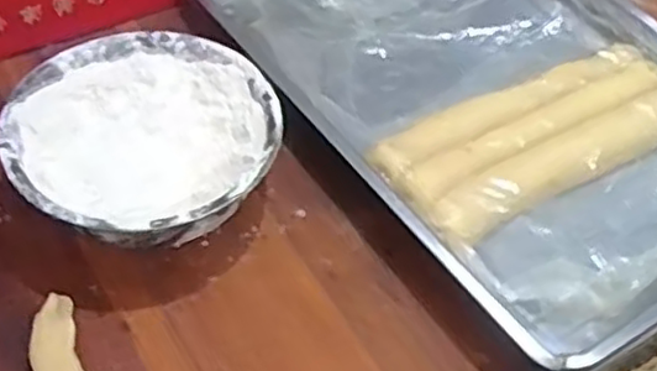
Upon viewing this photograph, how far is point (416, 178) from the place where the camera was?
70.6cm

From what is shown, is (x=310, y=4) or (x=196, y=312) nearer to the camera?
(x=196, y=312)

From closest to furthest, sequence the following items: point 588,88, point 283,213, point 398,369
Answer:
1. point 398,369
2. point 283,213
3. point 588,88

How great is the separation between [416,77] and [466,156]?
0.142 m

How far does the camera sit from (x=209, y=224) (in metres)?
0.670

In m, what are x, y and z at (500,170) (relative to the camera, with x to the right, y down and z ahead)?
(0.160, -0.014, 0.730)

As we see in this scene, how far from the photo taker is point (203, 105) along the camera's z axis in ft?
2.391

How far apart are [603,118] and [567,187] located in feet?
0.292

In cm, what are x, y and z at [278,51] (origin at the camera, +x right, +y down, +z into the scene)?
(-5.4, -14.4, 85.9)

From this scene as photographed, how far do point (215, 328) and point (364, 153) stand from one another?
206 millimetres

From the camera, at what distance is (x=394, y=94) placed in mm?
831

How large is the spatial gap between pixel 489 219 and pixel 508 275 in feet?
0.191

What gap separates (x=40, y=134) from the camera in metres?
0.678

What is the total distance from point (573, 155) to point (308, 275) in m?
0.283

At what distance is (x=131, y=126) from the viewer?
0.711 metres

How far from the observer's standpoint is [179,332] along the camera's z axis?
2.084 ft

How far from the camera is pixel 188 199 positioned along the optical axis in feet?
2.151

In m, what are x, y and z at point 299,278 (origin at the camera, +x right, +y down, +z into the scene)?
(-0.025, 0.080, 0.673)

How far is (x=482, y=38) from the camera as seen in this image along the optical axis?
0.881 meters

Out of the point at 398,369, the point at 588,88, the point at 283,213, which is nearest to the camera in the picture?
the point at 398,369

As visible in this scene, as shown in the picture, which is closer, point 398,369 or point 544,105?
point 398,369

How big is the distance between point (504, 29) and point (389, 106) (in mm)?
174

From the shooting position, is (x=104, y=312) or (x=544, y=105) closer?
(x=104, y=312)
